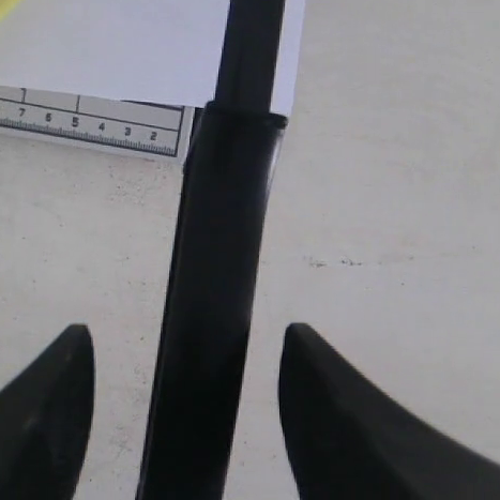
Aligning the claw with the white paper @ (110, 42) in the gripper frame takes 2.9 centimeters left and 6.5 centimeters up.
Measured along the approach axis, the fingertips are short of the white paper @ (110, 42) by 11.1 centimeters.
